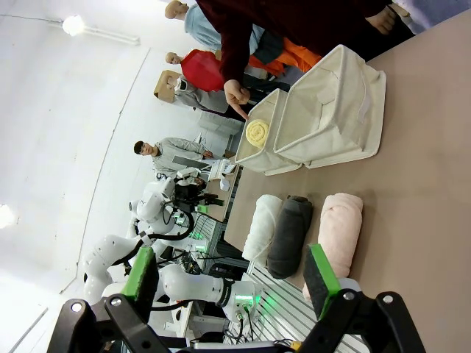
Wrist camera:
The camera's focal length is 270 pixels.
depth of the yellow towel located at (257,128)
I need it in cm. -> About 77.5 cm.
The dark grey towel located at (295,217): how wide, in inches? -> About 3.0 in.
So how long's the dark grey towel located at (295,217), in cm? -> About 20.8 cm.
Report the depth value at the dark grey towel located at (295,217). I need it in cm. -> About 62.9 cm.
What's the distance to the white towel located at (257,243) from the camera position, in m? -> About 0.771 m.
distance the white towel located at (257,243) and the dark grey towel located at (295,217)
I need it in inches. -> About 7.4 in.
